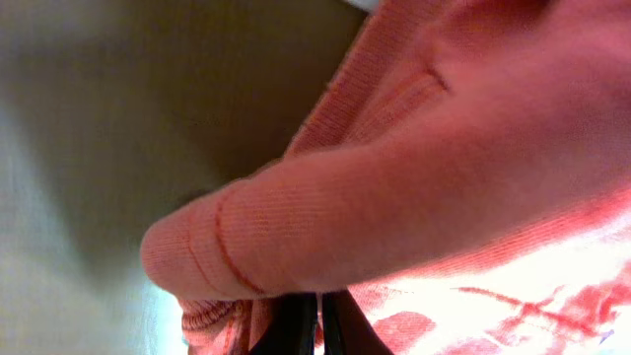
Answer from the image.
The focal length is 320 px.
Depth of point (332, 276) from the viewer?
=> Approximately 7.9 cm.
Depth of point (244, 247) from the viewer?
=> Approximately 7.6 cm.
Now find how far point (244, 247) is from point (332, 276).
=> Approximately 2.3 cm.
